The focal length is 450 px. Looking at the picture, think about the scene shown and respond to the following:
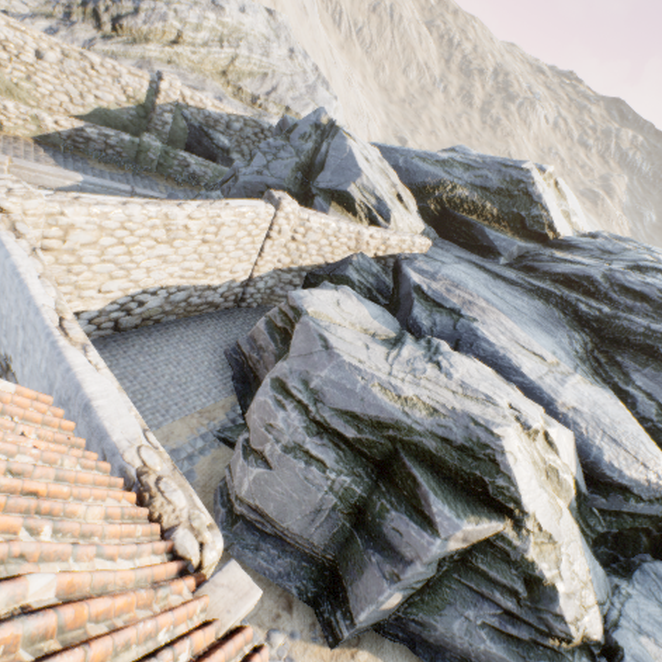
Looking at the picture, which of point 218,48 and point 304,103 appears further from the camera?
point 304,103

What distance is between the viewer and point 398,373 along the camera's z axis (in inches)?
295

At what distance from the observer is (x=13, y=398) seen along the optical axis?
386 centimetres

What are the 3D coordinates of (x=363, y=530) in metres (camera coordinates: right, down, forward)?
(0.51, 3.01, 6.79)

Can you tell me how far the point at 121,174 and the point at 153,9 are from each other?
31.7ft

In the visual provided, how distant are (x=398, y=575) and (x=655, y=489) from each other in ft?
18.1

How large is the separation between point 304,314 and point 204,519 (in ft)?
17.7

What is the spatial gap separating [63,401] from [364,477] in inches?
161

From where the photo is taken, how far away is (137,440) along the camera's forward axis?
4544 millimetres

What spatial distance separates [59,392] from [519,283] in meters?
13.4

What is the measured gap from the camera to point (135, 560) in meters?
3.27

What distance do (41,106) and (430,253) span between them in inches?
541

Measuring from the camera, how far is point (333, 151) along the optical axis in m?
15.2

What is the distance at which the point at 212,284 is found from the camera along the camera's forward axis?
444 inches

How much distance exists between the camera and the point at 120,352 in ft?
31.4

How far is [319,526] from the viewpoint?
6.89m

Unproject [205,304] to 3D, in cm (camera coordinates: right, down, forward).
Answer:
(-308, -68, 1159)

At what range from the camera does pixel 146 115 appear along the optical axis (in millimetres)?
16956

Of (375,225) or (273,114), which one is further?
(273,114)

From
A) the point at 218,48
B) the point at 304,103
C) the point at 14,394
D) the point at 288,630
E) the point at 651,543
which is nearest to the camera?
the point at 14,394

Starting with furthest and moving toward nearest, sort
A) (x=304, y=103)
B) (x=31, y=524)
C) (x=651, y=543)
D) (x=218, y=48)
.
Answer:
1. (x=304, y=103)
2. (x=218, y=48)
3. (x=651, y=543)
4. (x=31, y=524)

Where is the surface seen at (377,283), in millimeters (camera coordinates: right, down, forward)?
(1484, -1501, 13903)

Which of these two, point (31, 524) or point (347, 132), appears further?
point (347, 132)
